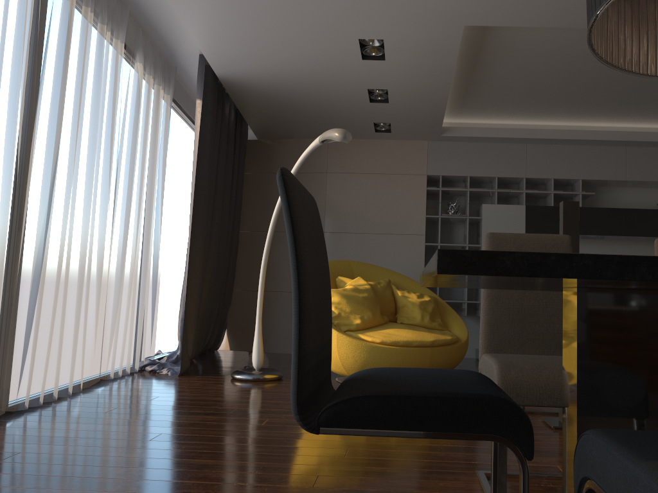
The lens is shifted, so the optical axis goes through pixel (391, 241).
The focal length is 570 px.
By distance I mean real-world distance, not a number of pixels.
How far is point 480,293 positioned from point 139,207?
145 inches

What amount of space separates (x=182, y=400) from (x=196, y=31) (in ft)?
8.25

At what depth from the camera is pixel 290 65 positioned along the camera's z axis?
453cm

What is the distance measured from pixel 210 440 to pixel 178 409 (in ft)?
2.51

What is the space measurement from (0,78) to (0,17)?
294mm

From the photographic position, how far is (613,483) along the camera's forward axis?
771 mm

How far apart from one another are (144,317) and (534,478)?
3645 millimetres

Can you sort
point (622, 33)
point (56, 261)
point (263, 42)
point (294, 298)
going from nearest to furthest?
point (294, 298) < point (622, 33) < point (56, 261) < point (263, 42)

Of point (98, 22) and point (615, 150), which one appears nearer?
point (98, 22)

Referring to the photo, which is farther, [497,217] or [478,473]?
[497,217]

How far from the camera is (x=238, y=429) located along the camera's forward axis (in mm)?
2806

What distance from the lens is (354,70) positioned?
4.58m

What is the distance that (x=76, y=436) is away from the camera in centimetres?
258

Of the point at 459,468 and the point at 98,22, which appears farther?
the point at 98,22

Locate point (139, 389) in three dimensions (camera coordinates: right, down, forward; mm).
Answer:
(-1697, 1007, 3813)

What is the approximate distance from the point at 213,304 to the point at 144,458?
3598 mm

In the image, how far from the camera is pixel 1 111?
273 centimetres

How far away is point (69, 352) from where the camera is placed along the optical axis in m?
3.46

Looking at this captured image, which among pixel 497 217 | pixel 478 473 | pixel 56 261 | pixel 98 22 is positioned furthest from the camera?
pixel 497 217

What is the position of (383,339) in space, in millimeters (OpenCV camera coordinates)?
(-53, 712, 4086)

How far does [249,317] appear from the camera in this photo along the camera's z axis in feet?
21.4

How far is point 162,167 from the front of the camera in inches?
194

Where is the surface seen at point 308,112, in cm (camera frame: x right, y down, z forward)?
(-83, -129, 567)
